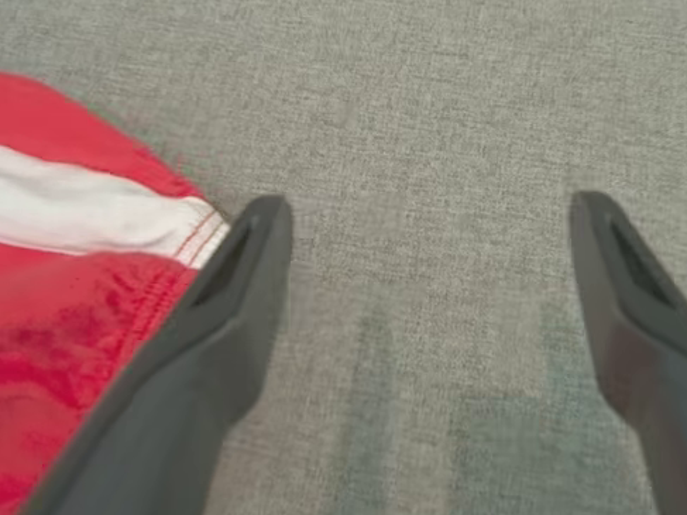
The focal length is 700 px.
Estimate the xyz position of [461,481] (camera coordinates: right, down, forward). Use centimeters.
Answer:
(3.0, 5.6, 18.3)

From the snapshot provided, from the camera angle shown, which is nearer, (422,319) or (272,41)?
(422,319)

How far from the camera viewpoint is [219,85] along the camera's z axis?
220 millimetres

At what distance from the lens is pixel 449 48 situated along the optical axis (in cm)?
21.4

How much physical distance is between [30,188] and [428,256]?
10.4 centimetres

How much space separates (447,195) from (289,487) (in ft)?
0.289

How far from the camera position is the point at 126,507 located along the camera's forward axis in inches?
2.72

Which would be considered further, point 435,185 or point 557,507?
point 435,185

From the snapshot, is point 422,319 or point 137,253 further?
point 422,319

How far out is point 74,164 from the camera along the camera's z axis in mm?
184

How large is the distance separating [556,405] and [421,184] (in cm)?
7.0

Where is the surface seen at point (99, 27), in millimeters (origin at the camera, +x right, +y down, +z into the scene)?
(-82, -77, 233)

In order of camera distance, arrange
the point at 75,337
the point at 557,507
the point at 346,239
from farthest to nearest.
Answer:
the point at 346,239
the point at 557,507
the point at 75,337

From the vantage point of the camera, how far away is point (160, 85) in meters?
0.223

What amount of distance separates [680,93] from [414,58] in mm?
83

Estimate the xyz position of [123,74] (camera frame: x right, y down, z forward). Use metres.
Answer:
(-0.071, -0.059, 0.226)

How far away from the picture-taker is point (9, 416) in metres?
0.167

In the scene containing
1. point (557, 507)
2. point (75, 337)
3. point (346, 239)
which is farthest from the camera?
point (346, 239)

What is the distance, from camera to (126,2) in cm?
23.4

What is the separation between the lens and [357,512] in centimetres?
18.5

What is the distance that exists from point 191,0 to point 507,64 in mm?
109

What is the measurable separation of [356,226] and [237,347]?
116 mm

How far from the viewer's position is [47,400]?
16.5 cm
